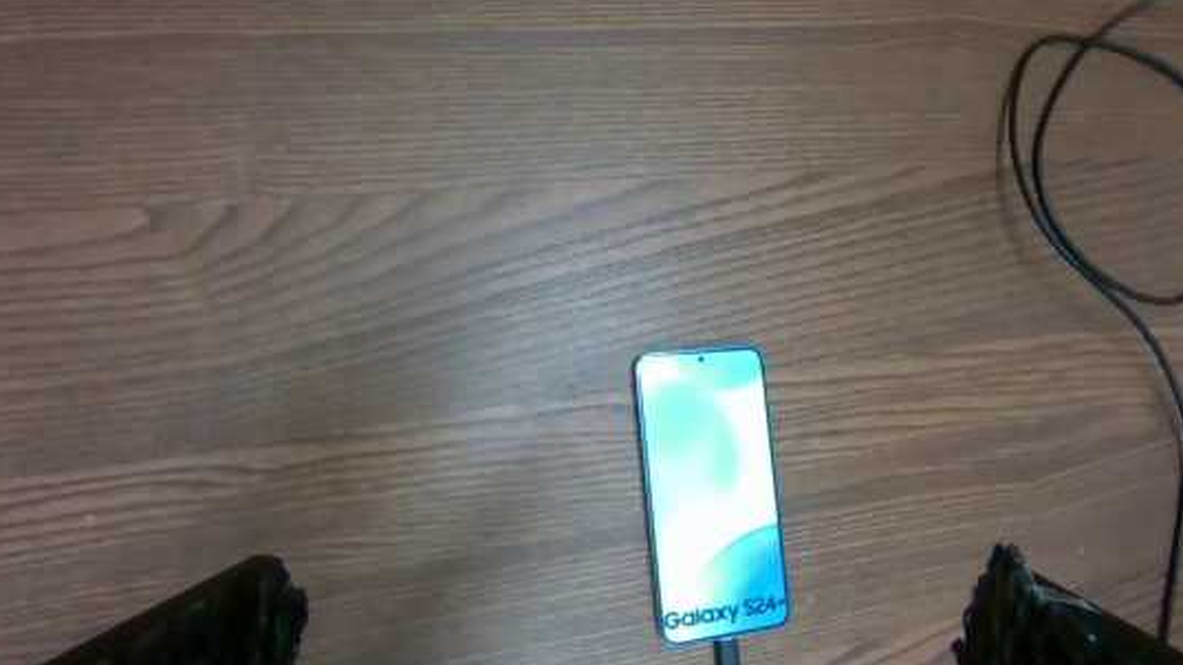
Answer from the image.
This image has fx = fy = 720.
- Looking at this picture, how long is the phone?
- It comes to about 0.156 m.
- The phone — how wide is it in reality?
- Something like 0.076 m.
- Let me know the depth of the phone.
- Looks like 0.398 m.
